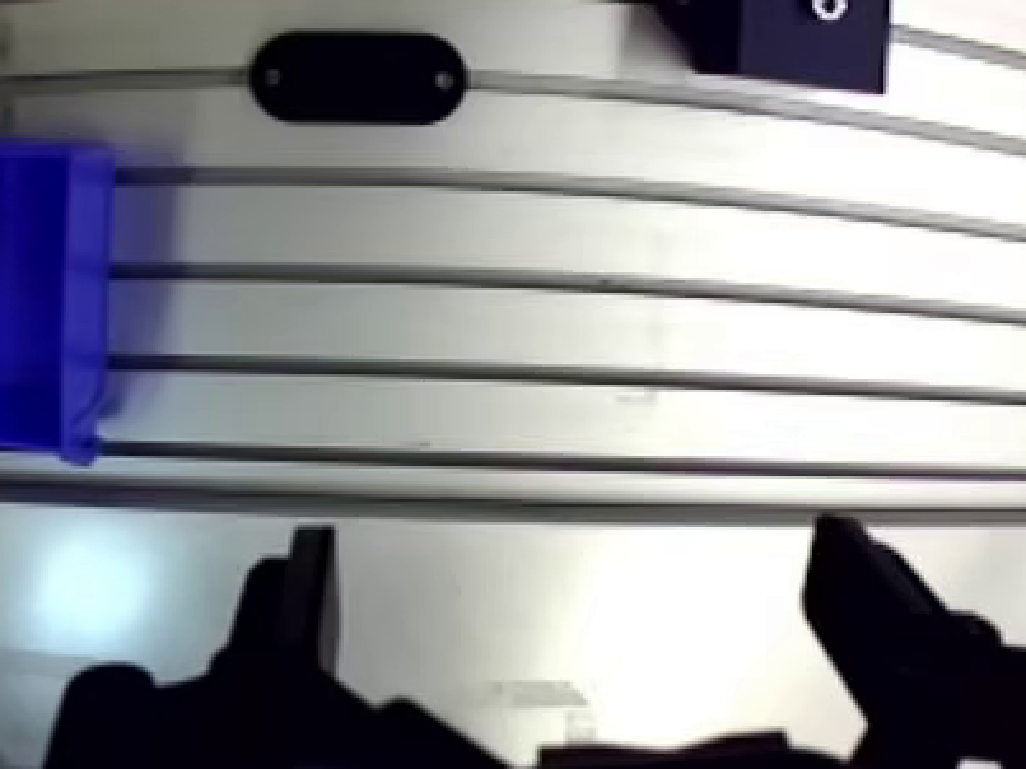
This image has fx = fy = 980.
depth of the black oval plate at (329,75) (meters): 0.45
